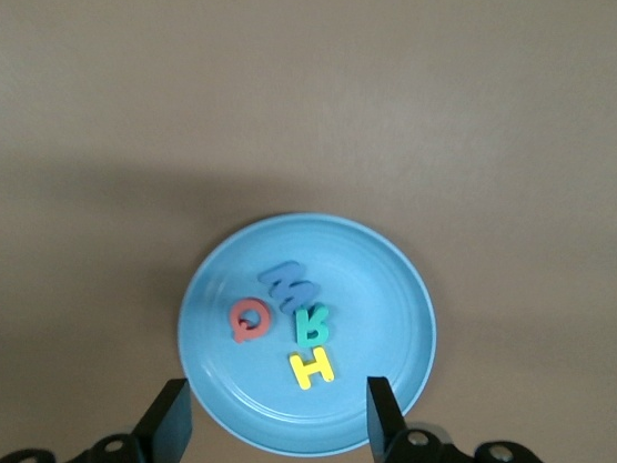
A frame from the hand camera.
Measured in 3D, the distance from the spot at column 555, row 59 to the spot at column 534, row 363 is 10 inches.
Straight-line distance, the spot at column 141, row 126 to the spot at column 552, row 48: 12 inches.
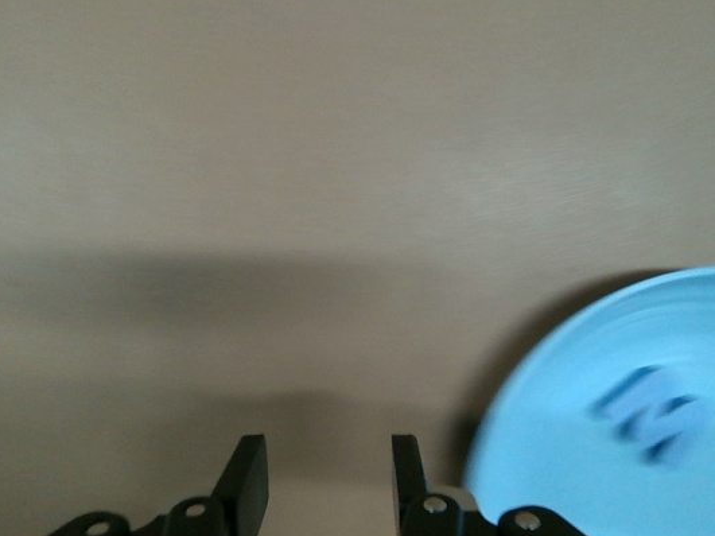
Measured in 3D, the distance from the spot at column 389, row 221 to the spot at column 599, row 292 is 4 inches.
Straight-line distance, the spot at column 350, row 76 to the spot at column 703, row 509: 9 inches.
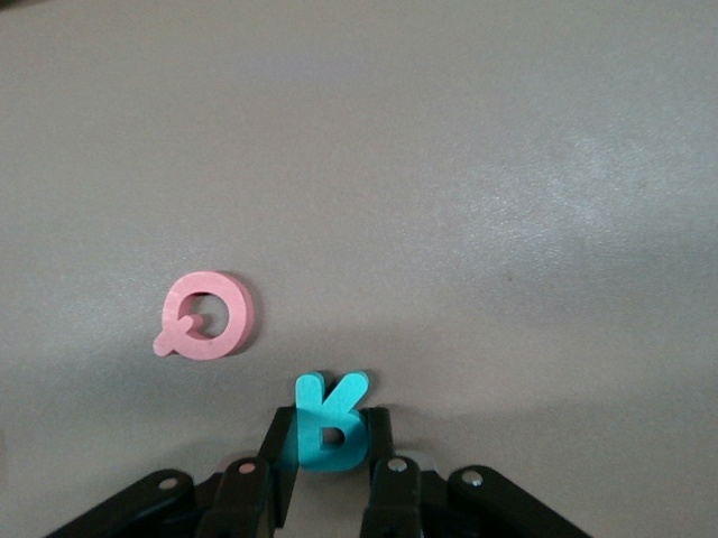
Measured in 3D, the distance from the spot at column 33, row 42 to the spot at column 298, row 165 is 5 inches.
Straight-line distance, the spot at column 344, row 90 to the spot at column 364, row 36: 1 inch.
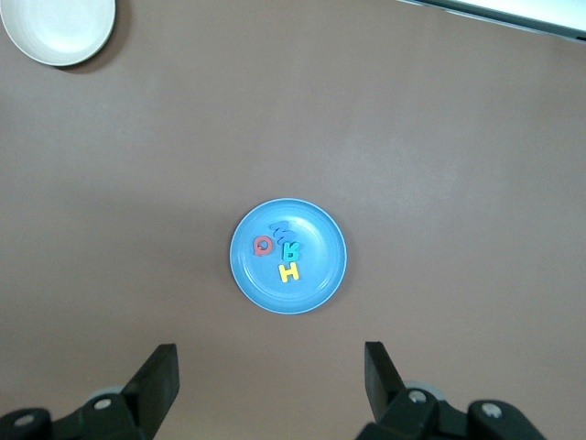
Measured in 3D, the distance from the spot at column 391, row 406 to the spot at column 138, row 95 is 26 inches.
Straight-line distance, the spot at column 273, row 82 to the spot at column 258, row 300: 15 inches.
